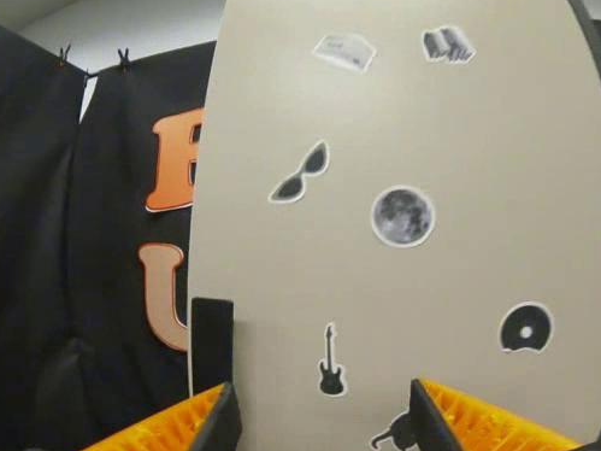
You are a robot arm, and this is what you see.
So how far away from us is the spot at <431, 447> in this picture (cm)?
11 cm, roughly.
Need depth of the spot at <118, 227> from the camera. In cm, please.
It's about 91 cm away.
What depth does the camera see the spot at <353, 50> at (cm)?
Maybe 31 cm.
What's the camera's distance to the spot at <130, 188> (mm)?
Estimated at 936 mm.
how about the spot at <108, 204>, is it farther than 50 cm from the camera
yes
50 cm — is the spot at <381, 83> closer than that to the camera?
yes
